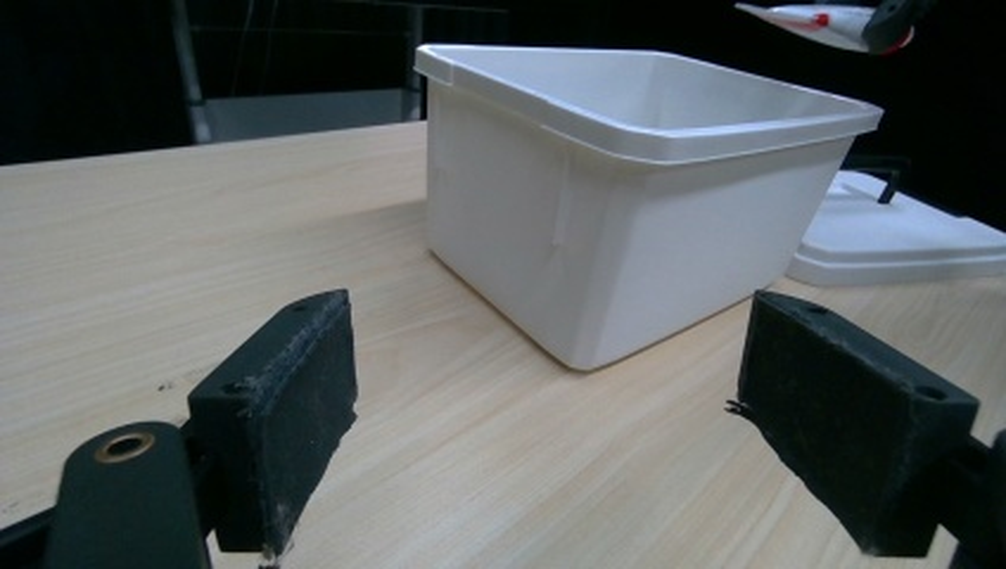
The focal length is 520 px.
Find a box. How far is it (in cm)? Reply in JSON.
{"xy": [634, 167], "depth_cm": 20.6}
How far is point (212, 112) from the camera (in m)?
1.36
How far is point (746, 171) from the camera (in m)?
0.26
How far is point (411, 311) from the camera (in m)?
0.30
